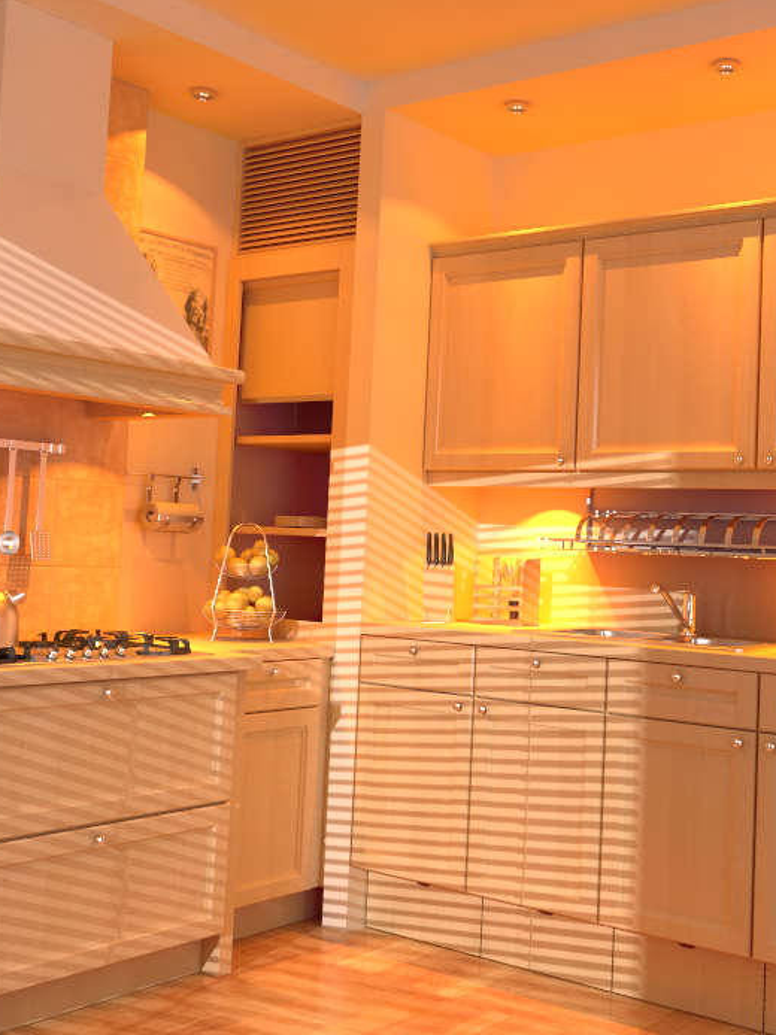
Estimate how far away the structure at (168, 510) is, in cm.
434.4
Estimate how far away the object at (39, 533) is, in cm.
379.4
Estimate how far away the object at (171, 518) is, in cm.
433.3
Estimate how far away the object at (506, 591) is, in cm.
434.9
